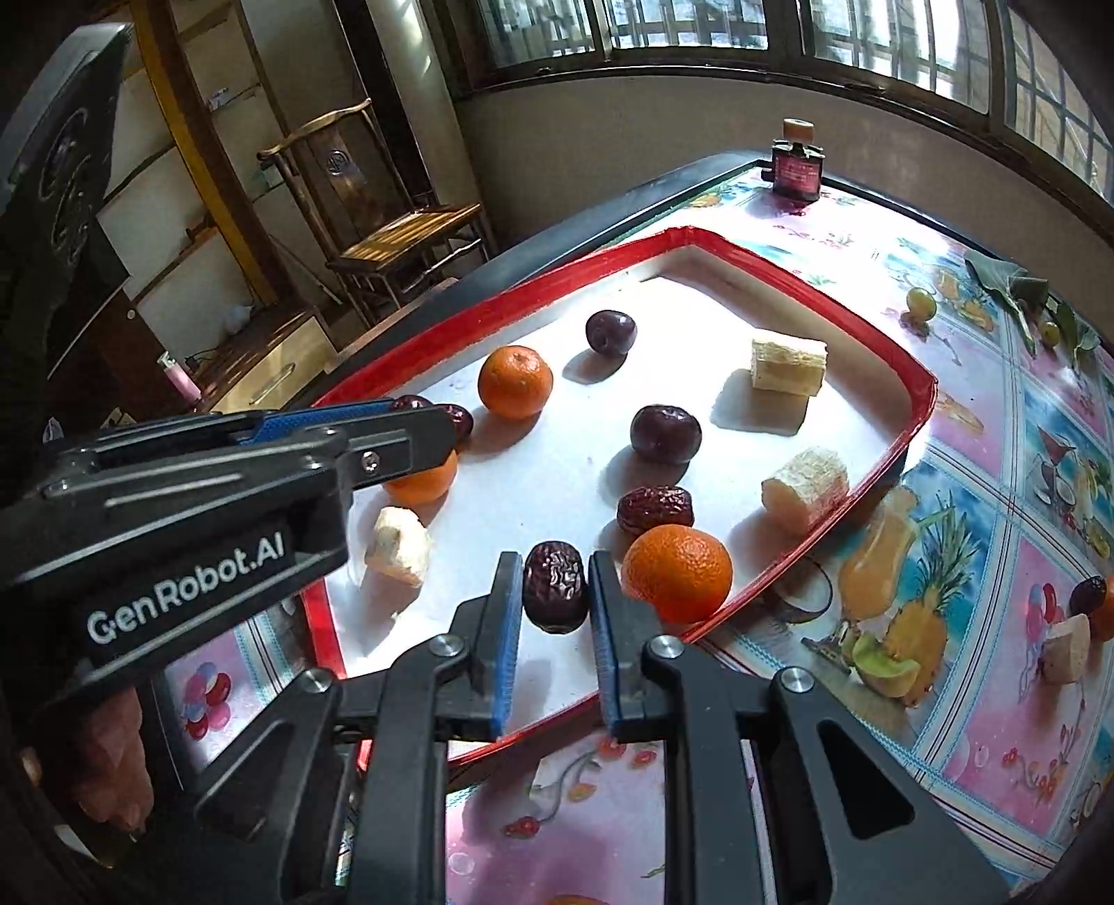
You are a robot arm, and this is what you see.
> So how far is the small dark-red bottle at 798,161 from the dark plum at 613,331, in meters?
About 0.330 m, straight-line.
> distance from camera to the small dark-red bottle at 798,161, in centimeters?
It's about 29.8 cm away.
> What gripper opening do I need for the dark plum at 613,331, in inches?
Probably around 1.0 in.
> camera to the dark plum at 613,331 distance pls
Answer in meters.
Looks like 0.208 m.
